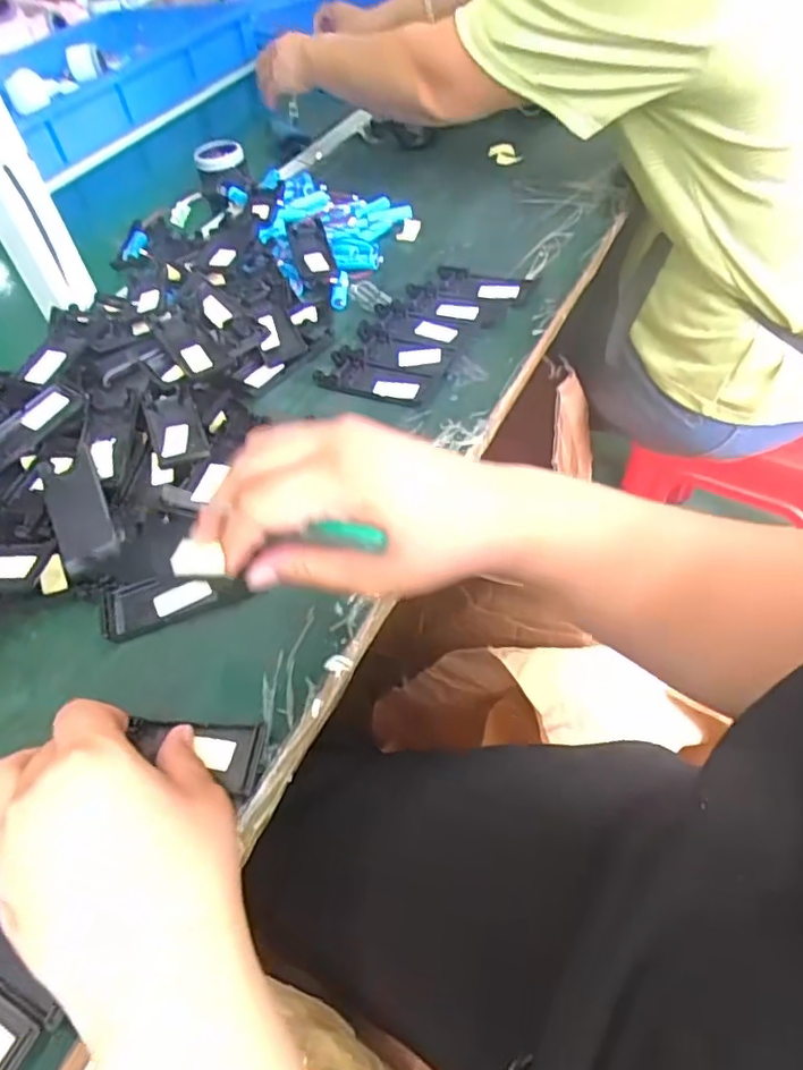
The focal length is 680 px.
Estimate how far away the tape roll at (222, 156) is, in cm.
80.6
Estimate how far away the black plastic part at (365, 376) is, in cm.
55.3
